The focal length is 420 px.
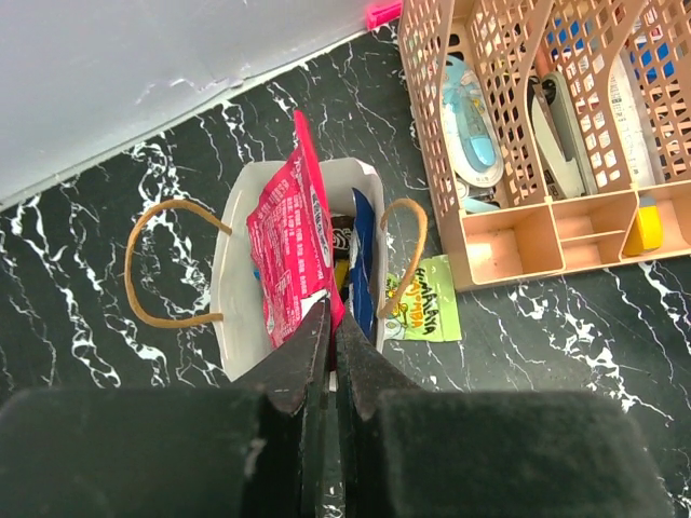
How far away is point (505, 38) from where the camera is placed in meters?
0.41

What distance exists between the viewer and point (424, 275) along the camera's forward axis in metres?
0.45

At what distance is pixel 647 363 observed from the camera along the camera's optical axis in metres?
0.44

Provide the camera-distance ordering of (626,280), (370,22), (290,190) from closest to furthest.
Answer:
(290,190), (626,280), (370,22)

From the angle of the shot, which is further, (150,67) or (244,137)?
(244,137)

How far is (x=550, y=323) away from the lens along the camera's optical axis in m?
0.45

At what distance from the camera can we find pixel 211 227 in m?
0.48

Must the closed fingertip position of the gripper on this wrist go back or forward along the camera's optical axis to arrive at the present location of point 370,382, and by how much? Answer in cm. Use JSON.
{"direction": "back", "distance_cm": 6.8}

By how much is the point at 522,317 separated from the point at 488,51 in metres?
0.29

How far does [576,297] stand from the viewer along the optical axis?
0.45m

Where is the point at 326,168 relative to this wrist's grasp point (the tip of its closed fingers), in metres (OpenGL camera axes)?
(-0.005, 0.080, -0.128)

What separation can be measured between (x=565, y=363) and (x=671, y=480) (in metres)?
0.15

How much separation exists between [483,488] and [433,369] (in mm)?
439

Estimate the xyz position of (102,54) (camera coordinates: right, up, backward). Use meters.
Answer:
(-0.227, 0.200, -0.403)

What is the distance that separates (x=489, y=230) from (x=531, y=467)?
0.46 m

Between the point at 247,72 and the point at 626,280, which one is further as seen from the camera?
the point at 247,72

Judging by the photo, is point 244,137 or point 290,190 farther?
point 244,137

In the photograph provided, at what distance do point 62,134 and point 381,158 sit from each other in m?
0.36

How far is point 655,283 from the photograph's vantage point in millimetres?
453

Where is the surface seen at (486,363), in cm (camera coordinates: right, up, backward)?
(15.7, -10.7, -44.6)

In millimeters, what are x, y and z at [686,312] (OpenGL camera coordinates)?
(372, -54, -447)

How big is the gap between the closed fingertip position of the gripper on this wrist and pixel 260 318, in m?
0.21

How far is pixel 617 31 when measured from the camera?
0.37m

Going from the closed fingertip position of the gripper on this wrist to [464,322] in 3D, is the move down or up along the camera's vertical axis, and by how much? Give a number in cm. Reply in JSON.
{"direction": "down", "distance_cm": 4.6}

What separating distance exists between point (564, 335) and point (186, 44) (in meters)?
0.50

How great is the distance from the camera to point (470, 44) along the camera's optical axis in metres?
0.50

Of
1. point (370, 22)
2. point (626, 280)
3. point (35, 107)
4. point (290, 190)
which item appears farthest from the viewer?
point (370, 22)
